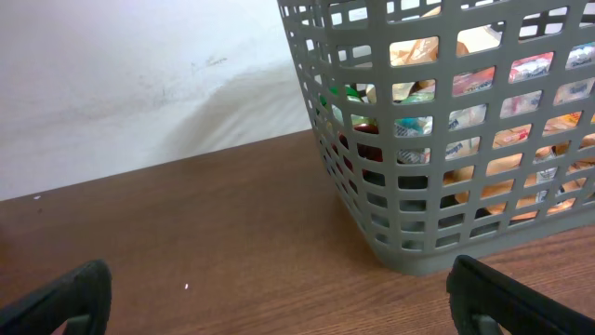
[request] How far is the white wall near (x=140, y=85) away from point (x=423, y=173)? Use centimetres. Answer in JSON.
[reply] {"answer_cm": 52.8}
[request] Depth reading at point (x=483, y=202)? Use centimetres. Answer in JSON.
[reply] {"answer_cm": 23.4}
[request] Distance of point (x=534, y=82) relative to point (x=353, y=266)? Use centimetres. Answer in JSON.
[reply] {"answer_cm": 21.8}
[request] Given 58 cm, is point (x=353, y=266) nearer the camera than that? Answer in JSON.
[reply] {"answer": true}
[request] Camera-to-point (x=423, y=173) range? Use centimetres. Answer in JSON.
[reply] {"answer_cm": 20.5}
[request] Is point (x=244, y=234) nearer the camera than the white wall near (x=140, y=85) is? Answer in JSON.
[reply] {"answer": true}
